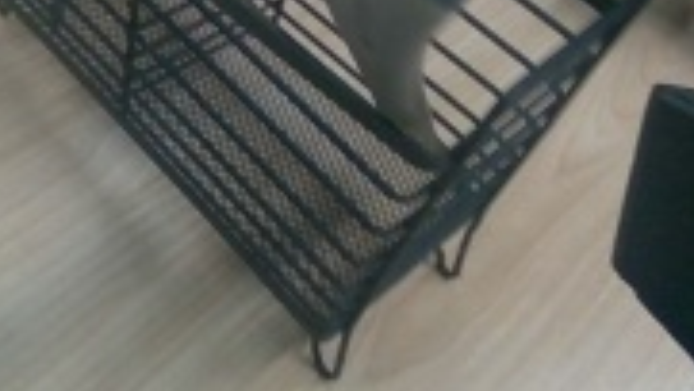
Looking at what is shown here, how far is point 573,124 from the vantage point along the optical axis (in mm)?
384

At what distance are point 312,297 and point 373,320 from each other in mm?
23

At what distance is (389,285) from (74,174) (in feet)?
0.409

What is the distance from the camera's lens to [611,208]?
0.364 m

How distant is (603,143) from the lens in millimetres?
382

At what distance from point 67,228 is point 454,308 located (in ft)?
0.467

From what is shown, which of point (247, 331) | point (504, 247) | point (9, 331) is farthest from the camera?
point (504, 247)

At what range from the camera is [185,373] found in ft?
0.913

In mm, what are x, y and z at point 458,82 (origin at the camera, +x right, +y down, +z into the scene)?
(47, -50, 377)

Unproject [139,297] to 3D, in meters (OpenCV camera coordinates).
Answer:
(-0.072, 0.036, 0.287)

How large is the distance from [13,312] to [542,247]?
199mm

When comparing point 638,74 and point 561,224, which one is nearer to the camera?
point 561,224

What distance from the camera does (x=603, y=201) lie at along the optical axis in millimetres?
364

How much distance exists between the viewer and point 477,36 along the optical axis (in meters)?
0.399

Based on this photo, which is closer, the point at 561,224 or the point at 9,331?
the point at 9,331

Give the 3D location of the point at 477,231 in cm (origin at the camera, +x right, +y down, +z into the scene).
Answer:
(4.8, 1.3, 34.0)

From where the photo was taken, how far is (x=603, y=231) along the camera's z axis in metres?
0.356

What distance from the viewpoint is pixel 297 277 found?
306 mm

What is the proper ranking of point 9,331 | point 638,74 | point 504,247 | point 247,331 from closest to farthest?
point 9,331
point 247,331
point 504,247
point 638,74

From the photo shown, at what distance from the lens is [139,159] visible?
316mm

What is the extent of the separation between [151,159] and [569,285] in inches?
6.42
